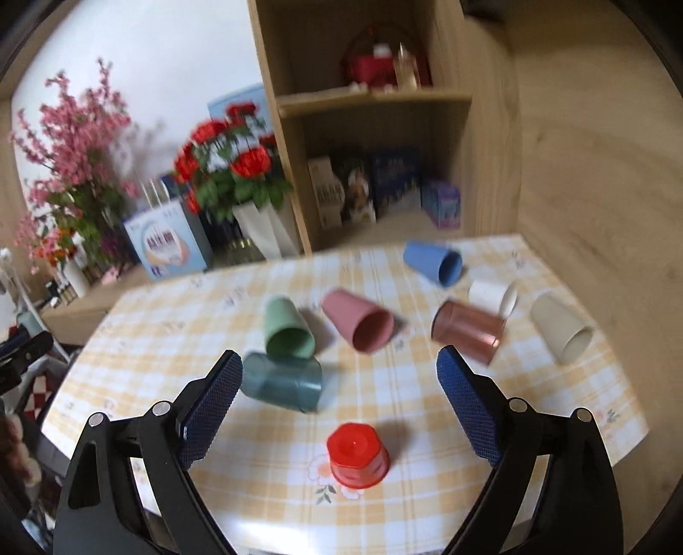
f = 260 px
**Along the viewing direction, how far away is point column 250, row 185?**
50 centimetres.

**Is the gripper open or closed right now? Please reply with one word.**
Open

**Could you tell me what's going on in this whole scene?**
A black two-fingered gripper reaches over a table with a checked cloth, where cups of various colours are scattered about. Behind the table are a wooden shelf holding some boxes and arrangements of pink and red flowers.

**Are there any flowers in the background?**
Yes, pink and red ones.

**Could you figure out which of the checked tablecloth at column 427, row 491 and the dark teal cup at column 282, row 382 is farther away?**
The dark teal cup.

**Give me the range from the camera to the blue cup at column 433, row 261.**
44 centimetres.

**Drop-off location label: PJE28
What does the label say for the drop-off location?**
PJE28

